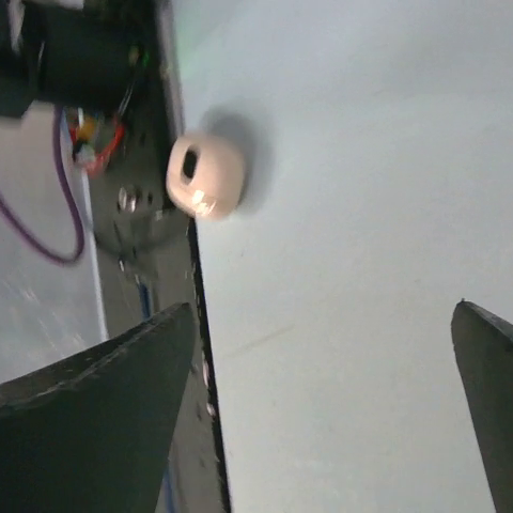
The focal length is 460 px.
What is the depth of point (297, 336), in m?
0.252
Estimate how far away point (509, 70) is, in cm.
17.5
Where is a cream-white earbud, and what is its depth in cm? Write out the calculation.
Location: (205, 170)
Edges: (197, 217), (213, 136)
Size in pixels = sqrt((213 - 197)**2 + (217 - 136)**2) = 83 px
Physical size ~ 4.6 cm
Distance from the camera = focal length * physical size / size in pixels = 460 * 4.6 / 83 = 25.5 cm
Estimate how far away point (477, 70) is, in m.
0.181
